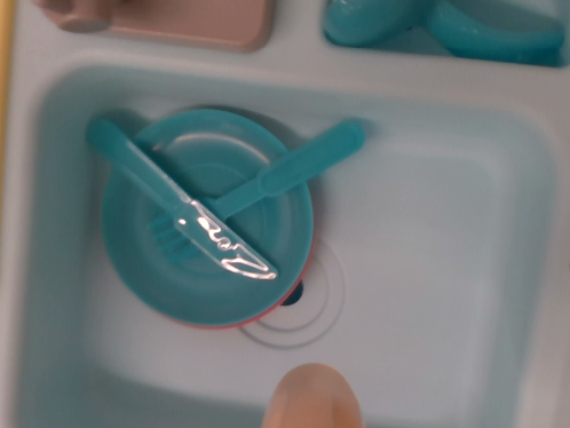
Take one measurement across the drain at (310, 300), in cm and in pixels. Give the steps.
Real span ≈ 5.1 cm
Edge pixels: (269, 346), (340, 268)
Apparent span = √((340 − 269)² + (346 − 268)²) = 105 px
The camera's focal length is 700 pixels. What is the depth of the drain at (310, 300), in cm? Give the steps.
Distance from the camera = focal length × real span ÷ apparent span = 700 × 5.1 ÷ 105 = 34.0 cm
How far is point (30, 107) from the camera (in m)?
0.272
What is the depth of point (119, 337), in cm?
34.1
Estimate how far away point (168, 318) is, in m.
0.325
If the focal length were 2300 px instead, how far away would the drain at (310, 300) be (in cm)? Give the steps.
Distance from the camera = focal length × real span ÷ apparent span = 2300 × 5.1 ÷ 105 = 111.7 cm
